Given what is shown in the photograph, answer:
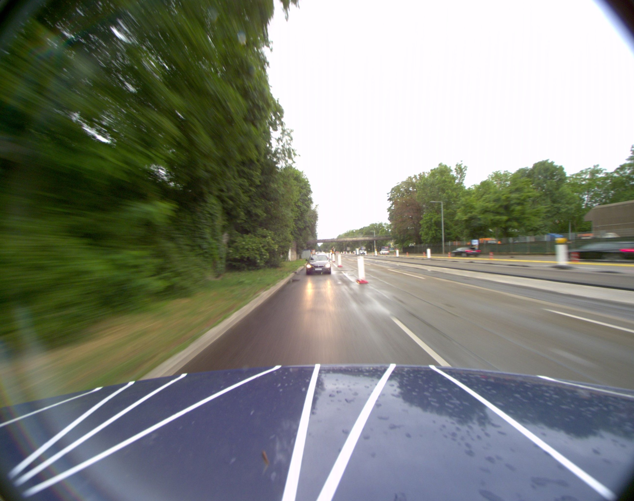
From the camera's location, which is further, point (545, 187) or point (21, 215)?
point (545, 187)

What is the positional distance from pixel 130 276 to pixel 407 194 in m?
63.3

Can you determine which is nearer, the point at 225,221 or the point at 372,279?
the point at 372,279

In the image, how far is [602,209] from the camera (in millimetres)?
37010

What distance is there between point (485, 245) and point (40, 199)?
150ft

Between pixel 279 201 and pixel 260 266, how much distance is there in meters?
5.58

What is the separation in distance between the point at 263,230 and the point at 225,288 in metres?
8.34

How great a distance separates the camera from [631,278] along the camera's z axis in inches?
293

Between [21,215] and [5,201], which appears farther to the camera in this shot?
[21,215]

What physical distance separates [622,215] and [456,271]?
45.8 meters

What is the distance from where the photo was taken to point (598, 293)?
6079mm

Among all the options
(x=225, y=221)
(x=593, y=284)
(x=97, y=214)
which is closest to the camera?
(x=97, y=214)

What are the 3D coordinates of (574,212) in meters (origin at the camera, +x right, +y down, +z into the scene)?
(76.65, -12.15, 66.57)

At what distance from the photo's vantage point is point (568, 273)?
29.6 ft

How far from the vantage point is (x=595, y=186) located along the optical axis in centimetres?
6484

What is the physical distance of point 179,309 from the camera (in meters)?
5.85

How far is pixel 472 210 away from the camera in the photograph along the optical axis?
39.1m

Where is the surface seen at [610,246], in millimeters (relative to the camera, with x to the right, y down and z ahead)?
(20452, -475, 15596)

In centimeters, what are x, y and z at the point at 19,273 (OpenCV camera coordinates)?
(-455, 31, 339)

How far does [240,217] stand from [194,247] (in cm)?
513

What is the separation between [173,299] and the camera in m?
6.83

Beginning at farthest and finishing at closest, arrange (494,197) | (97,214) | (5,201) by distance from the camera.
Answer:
(494,197)
(97,214)
(5,201)

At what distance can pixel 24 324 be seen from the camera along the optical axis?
303 centimetres
